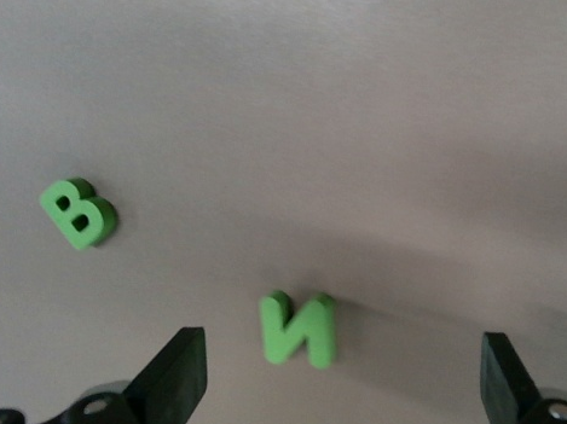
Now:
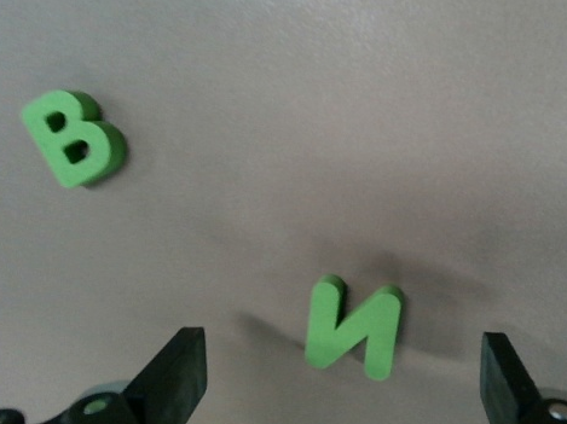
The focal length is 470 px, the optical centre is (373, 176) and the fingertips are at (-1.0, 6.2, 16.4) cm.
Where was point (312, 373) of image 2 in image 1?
[272, 368]
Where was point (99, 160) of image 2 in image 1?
[97, 226]
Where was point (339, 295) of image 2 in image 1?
[282, 306]
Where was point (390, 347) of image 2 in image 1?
[327, 342]
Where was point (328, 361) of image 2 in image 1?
[280, 358]
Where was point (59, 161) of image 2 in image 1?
[70, 230]
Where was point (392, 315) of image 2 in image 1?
[322, 318]
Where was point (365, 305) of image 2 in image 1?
[302, 311]
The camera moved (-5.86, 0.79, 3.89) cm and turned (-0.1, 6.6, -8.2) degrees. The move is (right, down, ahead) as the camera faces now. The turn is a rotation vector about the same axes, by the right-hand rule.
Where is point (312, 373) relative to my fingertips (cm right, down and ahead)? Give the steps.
In image 1: (272, 368)
Lens distortion: small
Corrected for the turn = (272, 368) rotated by (0.1, -6.6, 8.2) degrees = (186, 353)
Parallax in x = 186 - 312 = -126 px
Pixels from centre = 186 - 373 = -187 px
Depth = (focal length * move right - pixels from centre * move ahead) / parallax = (470 * (-5.86) - (-187) * 3.89) / (-126) = (-2754.2 - (-727.43)) / (-126) = -2026.77 / (-126) = 16.1 cm
Right of the camera = (x - centre x) * depth / focal length = (312 - 373) * 16.1 / 470 = -2.1 cm
Down from the camera = (y - centre y) * depth / focal length = (373 - 176) * 16.1 / 470 = 6.7 cm
From the fingertips = (right, down, depth) - fingertips = (-2.1, 6.7, 16.1) - (-1.0, 6.2, 16.4) = (-1.1, 0.5, -0.3) cm
Would closing now pinch that exact spot? yes
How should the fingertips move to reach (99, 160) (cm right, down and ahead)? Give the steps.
In image 1: (97, 226)
Lens distortion: small
Corrected for the turn = (97, 226) rotated by (0.1, -6.6, 8.2) degrees = (14, 182)
Parallax in x = 14 - 99 = -85 px
Pixels from centre = 14 - 373 = -359 px
Depth = (focal length * move right - pixels from centre * move ahead) / parallax = (470 * (-5.86) - (-359) * 3.89) / (-85) = (-2754.2 - (-1396.51)) / (-85) = -1357.69 / (-85) = 16.0 cm
Right of the camera = (x - centre x) * depth / focal length = (99 - 373) * 16.0 / 470 = -9.3 cm
Down from the camera = (y - centre y) * depth / focal length = (160 - 176) * 16.0 / 470 = -0.5 cm
From the fingertips = (right, down, depth) - fingertips = (-9.3, -0.5, 16.0) - (-1.0, 6.2, 16.4) = (-8.3, -6.7, -0.4) cm
Would closing now pinch that exact spot? no
